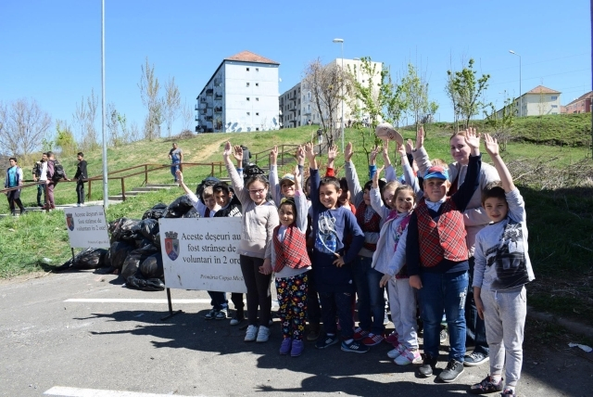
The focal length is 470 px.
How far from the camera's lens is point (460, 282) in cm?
372

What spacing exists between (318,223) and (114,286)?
4.68 metres

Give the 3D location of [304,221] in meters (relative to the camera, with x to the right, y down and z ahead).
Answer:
(0.08, 0.22, 4.53)

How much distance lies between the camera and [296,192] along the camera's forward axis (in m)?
4.55

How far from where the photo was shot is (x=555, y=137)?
2489cm

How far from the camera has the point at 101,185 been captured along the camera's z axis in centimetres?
2494

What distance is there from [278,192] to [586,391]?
3.20 metres

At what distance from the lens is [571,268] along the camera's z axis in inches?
258

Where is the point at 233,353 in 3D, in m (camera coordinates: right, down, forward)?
(-0.62, 1.51, 4.60)

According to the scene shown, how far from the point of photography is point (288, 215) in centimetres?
451

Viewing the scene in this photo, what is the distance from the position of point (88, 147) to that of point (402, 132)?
36175 millimetres

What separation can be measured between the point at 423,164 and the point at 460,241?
3.59 ft

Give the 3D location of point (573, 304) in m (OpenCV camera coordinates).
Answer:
(3.02, 1.16, 5.17)

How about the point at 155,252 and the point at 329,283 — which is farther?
the point at 155,252

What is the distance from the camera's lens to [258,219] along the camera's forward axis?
488 centimetres

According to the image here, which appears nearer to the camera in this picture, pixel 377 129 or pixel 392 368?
pixel 392 368

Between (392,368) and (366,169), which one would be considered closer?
(392,368)

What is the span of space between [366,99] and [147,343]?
39.7 feet

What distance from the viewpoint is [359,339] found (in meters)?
4.51

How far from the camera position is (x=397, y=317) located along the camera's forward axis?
427 cm

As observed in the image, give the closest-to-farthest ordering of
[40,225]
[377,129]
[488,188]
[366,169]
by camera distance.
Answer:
[488,188] → [377,129] → [40,225] → [366,169]

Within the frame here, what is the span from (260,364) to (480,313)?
6.44 ft

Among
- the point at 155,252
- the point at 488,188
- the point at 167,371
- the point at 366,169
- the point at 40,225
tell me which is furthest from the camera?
the point at 366,169
